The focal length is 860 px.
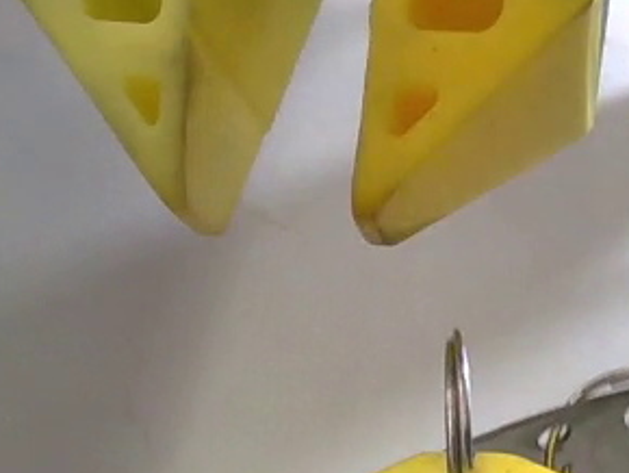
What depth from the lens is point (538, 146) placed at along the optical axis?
0.104 meters

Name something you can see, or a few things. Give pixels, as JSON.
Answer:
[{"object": "thin split ring", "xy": [456, 430]}]

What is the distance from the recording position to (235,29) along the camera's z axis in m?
0.115

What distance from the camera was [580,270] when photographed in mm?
325

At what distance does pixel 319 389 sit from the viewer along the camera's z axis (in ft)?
1.053

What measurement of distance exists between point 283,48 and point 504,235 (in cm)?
23.4

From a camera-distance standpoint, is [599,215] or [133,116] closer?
[133,116]

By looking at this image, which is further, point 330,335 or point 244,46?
point 330,335

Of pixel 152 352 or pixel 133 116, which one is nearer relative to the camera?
pixel 133 116

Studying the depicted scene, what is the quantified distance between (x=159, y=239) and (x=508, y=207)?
0.526 feet

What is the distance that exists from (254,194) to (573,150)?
0.150 meters

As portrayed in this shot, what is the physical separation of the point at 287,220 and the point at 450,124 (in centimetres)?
29.9

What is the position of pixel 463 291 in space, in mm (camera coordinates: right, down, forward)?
(59, 22, 334)

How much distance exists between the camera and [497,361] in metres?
0.306

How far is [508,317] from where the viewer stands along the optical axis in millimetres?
319

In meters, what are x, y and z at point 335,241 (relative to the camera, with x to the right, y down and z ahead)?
(0.010, 0.002, 0.374)

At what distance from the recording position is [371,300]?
345 mm

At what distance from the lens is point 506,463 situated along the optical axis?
87mm
